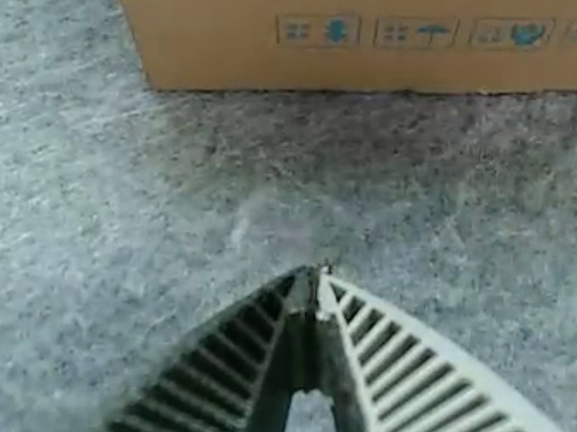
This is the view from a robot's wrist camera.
distance from camera to the box at x=465, y=12, in metres? Round it.
0.17 m

How far does the surface at x=412, y=193 lie from the point of view of this shot, in metres? Round it.
0.18 m

How far back from the lens is the surface at x=567, y=97, in metres? Round it.
0.20 m

